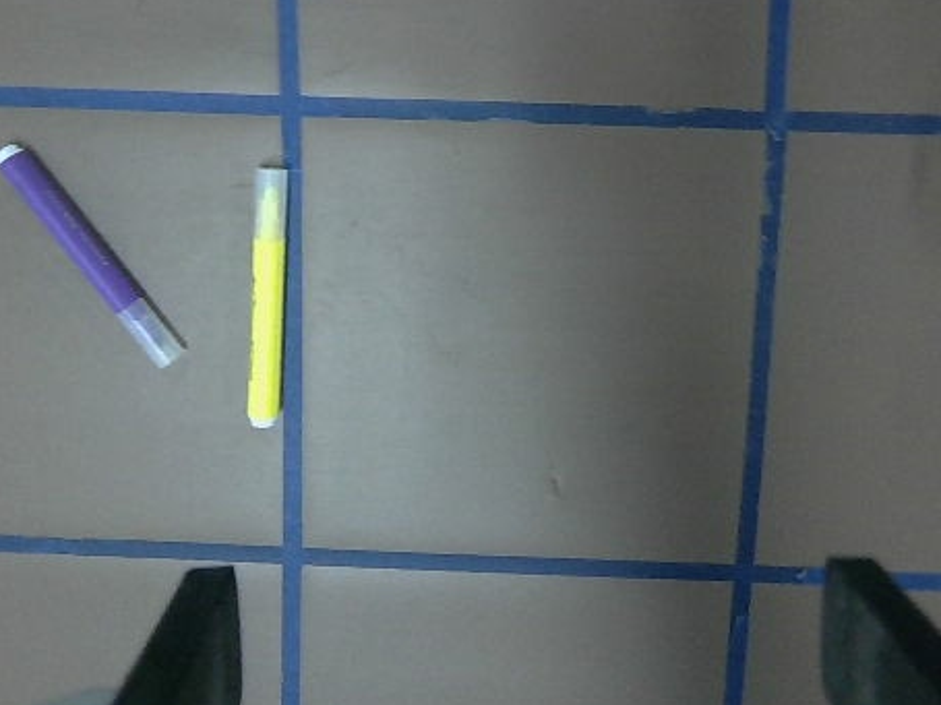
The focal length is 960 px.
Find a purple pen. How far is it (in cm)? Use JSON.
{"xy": [19, 164], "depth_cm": 47.2}
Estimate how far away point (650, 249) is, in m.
0.485
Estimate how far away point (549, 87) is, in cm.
47.3
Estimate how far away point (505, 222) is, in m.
0.484
